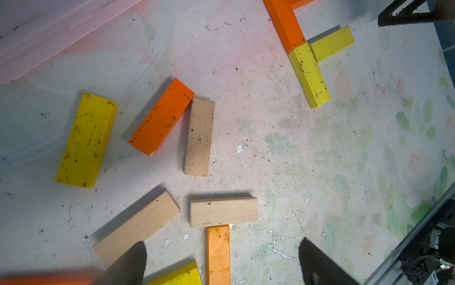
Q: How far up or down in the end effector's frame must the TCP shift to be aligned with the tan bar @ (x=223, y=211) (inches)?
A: In the tool frame, the vertical correction needed to align with the tan bar @ (x=223, y=211) is 2.6 in down.
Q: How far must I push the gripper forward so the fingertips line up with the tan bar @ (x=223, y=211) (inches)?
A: Approx. 3.4 in.
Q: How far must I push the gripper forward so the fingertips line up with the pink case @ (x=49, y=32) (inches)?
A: Approx. 4.6 in.
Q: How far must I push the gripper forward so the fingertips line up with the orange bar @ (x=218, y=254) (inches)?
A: Approx. 2.4 in.
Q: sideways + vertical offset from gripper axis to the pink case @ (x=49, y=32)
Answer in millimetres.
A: The in-plane displacement from the gripper axis to the pink case @ (x=49, y=32) amounts to 161 mm to the left and 114 mm up.
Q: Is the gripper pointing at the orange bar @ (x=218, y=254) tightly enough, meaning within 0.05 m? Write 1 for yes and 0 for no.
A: 0
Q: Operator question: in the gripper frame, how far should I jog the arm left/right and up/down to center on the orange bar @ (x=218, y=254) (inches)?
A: Shift 0.2 in to the left and 4.3 in down.
